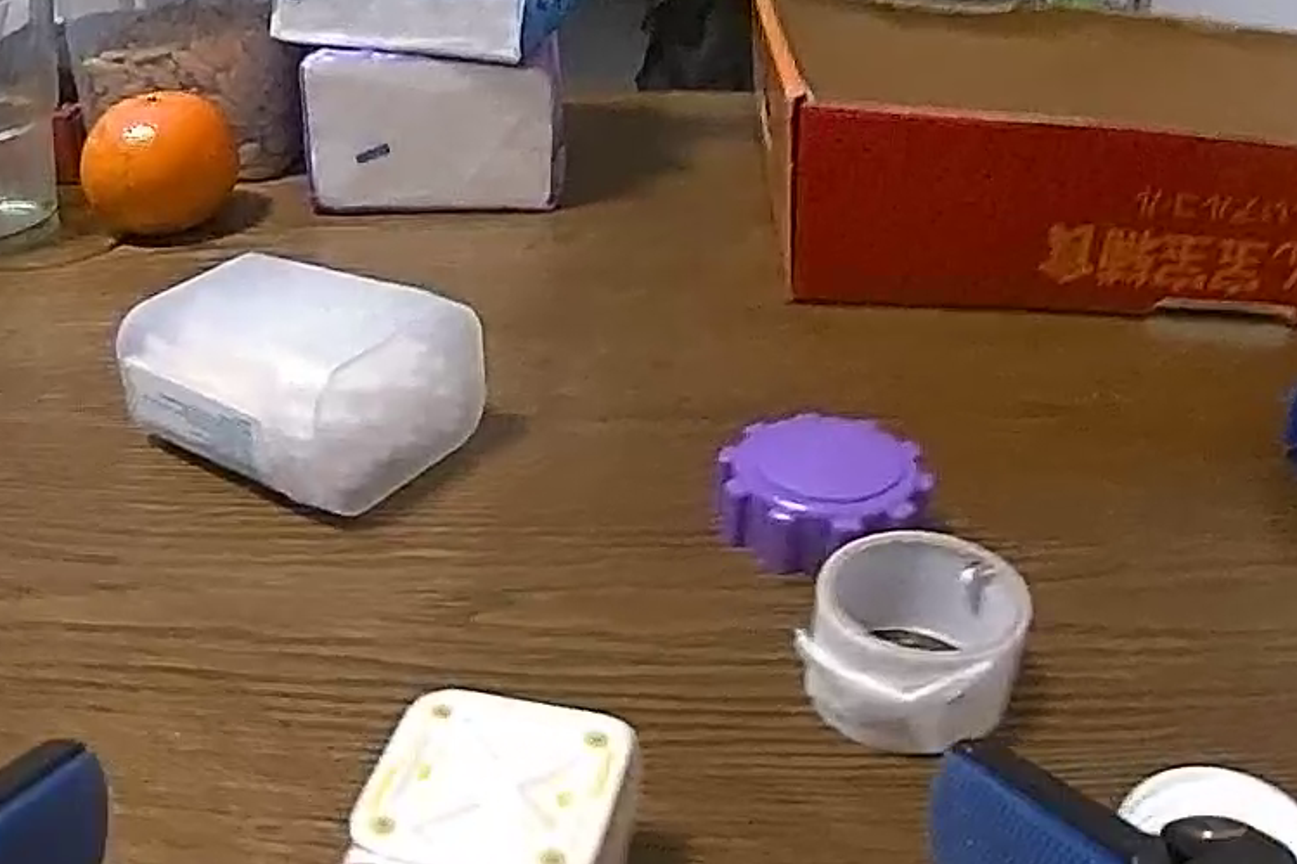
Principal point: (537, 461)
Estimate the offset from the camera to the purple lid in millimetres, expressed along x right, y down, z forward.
[68, 12, 302]
